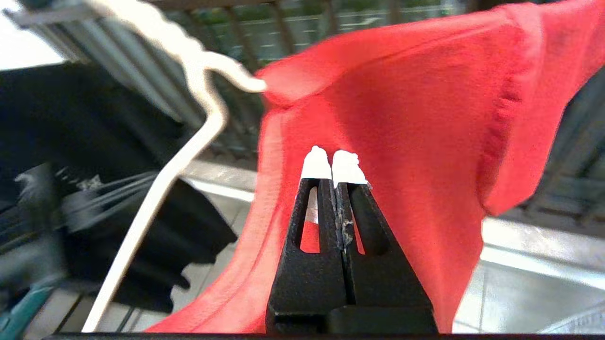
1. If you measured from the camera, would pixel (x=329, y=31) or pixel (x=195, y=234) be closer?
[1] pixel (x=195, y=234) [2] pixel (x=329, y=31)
[2]
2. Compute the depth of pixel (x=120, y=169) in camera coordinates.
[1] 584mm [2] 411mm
[1]
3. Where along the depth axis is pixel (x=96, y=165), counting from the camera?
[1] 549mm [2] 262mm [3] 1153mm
[1]
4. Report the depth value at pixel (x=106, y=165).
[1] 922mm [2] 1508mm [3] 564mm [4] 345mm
[3]
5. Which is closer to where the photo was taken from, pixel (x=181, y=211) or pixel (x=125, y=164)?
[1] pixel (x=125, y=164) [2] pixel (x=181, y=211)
[1]
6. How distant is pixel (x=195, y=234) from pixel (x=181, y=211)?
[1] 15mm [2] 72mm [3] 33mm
[2]
